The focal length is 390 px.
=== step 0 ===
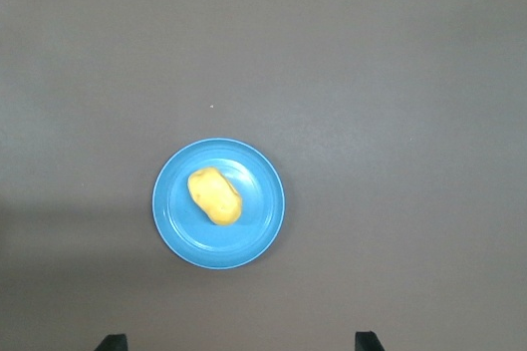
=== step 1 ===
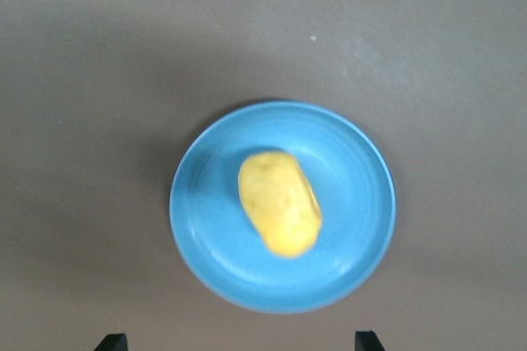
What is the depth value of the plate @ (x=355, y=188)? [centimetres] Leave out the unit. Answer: 34.0
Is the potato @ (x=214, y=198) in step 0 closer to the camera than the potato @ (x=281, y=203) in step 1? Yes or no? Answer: No.
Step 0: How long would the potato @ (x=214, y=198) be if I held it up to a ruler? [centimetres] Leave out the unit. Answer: 9.3
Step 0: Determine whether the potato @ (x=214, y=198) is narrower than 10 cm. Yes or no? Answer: Yes.
